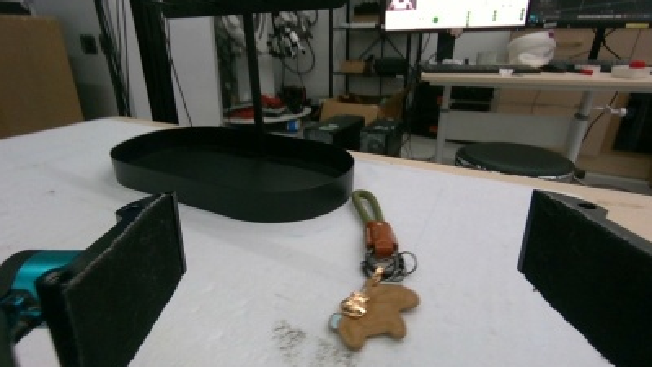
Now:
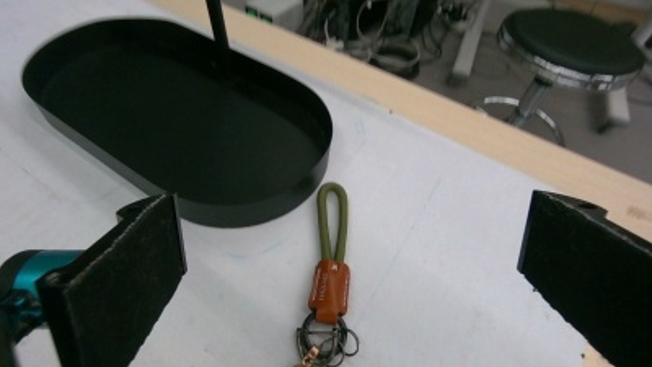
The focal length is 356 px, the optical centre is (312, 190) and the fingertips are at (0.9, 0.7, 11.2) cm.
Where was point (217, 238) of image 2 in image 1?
[277, 228]
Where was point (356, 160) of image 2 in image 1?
[374, 185]
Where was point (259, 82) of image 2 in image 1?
[287, 155]
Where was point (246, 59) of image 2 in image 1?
[277, 139]
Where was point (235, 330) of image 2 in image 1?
[307, 271]
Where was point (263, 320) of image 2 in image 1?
[329, 265]
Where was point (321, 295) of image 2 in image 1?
[375, 236]
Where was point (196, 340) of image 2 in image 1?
[275, 279]
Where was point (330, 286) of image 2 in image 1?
[380, 231]
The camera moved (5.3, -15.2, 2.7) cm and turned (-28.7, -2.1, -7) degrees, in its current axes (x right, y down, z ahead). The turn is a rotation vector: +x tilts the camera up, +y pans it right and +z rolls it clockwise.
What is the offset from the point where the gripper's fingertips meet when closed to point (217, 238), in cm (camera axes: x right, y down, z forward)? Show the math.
Match in image 1: (277, 228)
Lens distortion: small
Corrected for the turn = (277, 228) rotated by (28.7, 2.1, 7) degrees = (295, 38)
Parallax in y = 38 - 238 = -200 px
Pixels from centre = 38 - 190 = -152 px
Depth = (focal length * move down - pixels from centre * move ahead) / parallax = (356 * (-15.2) - (-152) * 2.7) / (-200) = (-5411.2 - (-410.4)) / (-200) = -5000.8 / (-200) = 25.0 cm
Right of the camera = (x - centre x) * depth / focal length = (217 - 312) * 25.0 / 356 = -6.7 cm
Down from the camera = (y - centre y) * depth / focal length = (238 - 190) * 25.0 / 356 = 3.4 cm
From the fingertips = (right, down, depth) - fingertips = (-6.7, 3.4, 25.0) - (0.9, 0.7, 11.2) = (-7.6, 2.7, 13.8) cm
Would the fingertips close on that exact spot? no
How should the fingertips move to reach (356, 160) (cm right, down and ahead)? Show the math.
Match in image 1: (374, 185)
Lens distortion: small
Corrected for the turn = (374, 185) rotated by (28.7, 2.1, 7) degrees = (410, -1)
Parallax in y = -1 - 160 = -161 px
Pixels from centre = -1 - 190 = -191 px
Depth = (focal length * move down - pixels from centre * move ahead) / parallax = (356 * (-15.2) - (-191) * 2.7) / (-161) = (-5411.2 - (-515.7)) / (-161) = -4895.5 / (-161) = 30.4 cm
Right of the camera = (x - centre x) * depth / focal length = (356 - 312) * 30.4 / 356 = 3.8 cm
Down from the camera = (y - centre y) * depth / focal length = (160 - 190) * 30.4 / 356 = -2.6 cm
From the fingertips = (right, down, depth) - fingertips = (3.8, -2.6, 30.4) - (0.9, 0.7, 11.2) = (2.9, -3.3, 19.2) cm
Would the fingertips close on that exact spot? no
